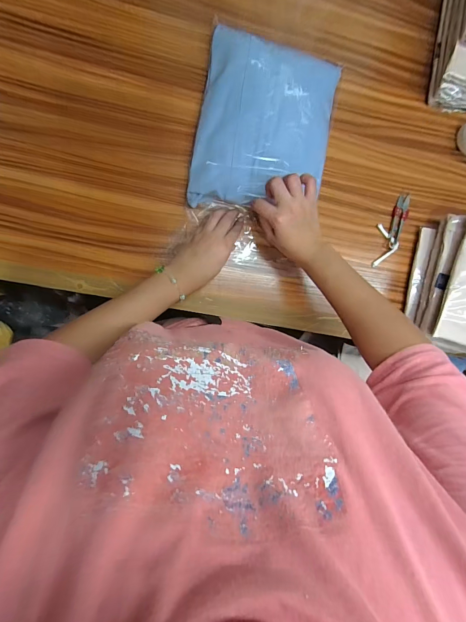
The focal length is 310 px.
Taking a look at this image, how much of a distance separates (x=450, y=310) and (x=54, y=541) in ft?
1.764

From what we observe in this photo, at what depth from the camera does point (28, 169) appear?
1.488 ft

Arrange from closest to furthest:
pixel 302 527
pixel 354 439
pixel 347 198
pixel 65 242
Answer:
pixel 302 527, pixel 354 439, pixel 65 242, pixel 347 198

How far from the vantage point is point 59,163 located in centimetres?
46.3

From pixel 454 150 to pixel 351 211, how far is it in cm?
22.3

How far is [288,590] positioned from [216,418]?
0.097 meters

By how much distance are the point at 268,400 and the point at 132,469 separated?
106 mm

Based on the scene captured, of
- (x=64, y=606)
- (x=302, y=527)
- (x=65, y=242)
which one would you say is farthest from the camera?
(x=65, y=242)

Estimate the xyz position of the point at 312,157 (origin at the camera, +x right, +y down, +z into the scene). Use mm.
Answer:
(125, -242, 488)

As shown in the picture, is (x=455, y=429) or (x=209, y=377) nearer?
(x=209, y=377)

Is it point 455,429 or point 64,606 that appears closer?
point 64,606

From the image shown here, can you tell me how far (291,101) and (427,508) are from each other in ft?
1.698

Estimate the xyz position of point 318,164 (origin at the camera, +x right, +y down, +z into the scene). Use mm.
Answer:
(137, -234, 495)

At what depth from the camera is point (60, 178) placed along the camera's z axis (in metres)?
0.463

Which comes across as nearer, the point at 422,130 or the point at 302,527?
the point at 302,527

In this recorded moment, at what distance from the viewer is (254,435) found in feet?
0.681

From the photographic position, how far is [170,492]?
0.531 feet

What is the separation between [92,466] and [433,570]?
17.7cm

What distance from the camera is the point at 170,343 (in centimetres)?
25.2

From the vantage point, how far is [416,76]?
20.89 inches

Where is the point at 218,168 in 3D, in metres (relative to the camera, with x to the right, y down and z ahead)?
(-0.022, -0.214, 0.468)

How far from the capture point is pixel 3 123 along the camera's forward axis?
44.1 centimetres

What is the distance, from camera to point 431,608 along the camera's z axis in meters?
0.136
